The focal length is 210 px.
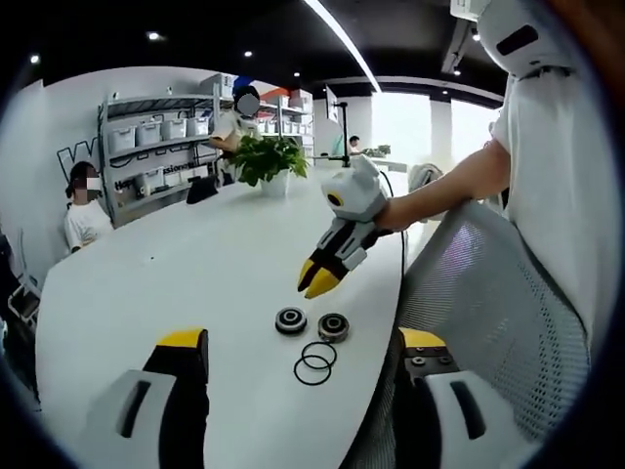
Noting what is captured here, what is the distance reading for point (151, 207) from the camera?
195.7 centimetres

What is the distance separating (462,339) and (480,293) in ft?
0.176

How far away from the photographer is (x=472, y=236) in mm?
221

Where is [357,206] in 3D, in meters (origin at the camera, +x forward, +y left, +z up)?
(0.257, -0.063, 0.039)

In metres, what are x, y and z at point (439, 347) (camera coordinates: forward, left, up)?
(0.078, -0.066, -0.055)

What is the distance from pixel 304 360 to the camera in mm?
227

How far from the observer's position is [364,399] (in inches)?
6.75

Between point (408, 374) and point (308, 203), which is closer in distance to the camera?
point (408, 374)

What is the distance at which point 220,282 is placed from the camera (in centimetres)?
37.4

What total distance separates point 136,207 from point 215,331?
2.405 metres

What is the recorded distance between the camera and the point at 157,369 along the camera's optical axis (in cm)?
5.5

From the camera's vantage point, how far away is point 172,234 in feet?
1.990

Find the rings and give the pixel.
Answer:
[314, 364]

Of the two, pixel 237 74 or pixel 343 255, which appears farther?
pixel 237 74

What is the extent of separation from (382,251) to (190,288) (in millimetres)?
426

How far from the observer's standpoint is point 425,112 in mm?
4096

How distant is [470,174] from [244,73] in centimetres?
442.0

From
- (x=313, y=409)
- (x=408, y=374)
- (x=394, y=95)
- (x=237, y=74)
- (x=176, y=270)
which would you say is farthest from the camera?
(x=394, y=95)
